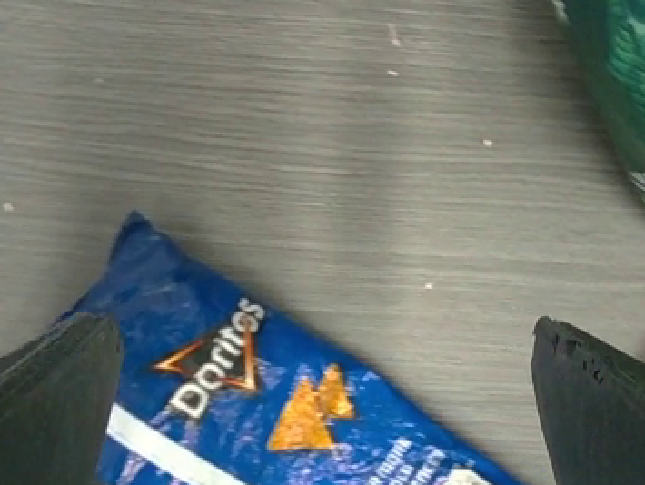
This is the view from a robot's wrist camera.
(1) Estimate the true distance between pixel (589, 287) and pixel (475, 242). (in meters) No need to be exact.
Solution: 0.06
(2) For the log: distance between pixel (309, 86) and pixel (524, 222)? (in meters) No need to be exact.
Solution: 0.12
(3) How much distance separates the camera from pixel (95, 231)? (in meters) No need to be exact.
Solution: 0.34
(4) How far back from the lens is pixel (589, 287)? (in meters) No need to be exact.
Solution: 0.34
(5) From the camera, how far is pixel (29, 271)? (in meters) No need to be exact.
Solution: 0.34
(6) Check: pixel (309, 86) nearer than 0.7 m to camera? Write 1 for yes and 0 for no.
Solution: 1
(7) What is the depth value of pixel (524, 222)? (in meters) No need to be exact.
Solution: 0.34
(8) Let me know the depth of pixel (475, 242). (in meters) No need to be exact.
Solution: 0.34
